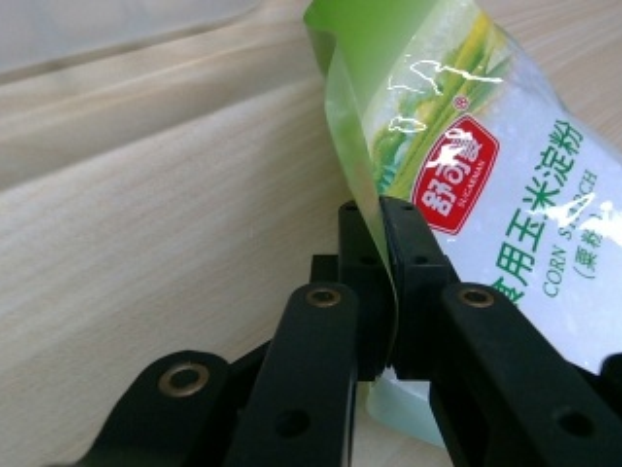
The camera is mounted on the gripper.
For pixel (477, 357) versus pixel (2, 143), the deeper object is pixel (2, 143).
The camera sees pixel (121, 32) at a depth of 137 millimeters.
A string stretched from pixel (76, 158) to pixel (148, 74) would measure 38 millimeters.
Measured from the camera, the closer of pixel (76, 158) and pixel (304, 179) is pixel (76, 158).
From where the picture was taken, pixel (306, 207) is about 147 millimeters away.
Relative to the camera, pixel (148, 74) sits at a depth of 147 millimeters.
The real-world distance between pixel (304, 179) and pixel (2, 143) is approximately 88 millimeters.
